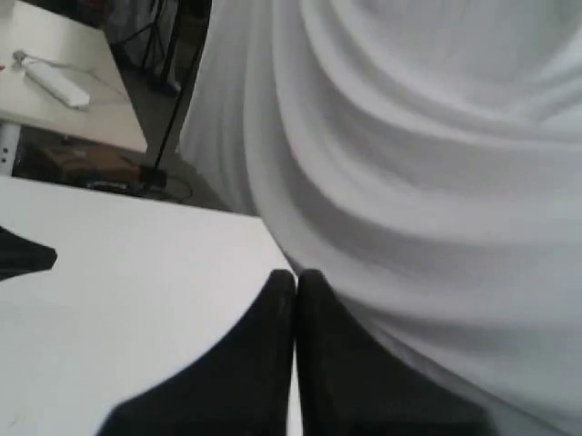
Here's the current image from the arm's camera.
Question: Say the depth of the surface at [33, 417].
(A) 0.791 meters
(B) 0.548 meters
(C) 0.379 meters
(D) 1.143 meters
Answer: B

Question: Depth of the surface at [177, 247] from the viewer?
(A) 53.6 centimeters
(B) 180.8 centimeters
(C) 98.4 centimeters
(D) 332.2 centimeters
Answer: C

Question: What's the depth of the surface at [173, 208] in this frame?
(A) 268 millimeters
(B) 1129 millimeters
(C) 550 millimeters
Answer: B

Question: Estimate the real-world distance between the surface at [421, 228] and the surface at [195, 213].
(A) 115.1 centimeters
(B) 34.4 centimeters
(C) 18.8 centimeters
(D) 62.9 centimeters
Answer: D

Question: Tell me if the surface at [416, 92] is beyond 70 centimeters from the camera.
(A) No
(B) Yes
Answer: B

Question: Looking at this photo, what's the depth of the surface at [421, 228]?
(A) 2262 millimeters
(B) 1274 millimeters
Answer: B

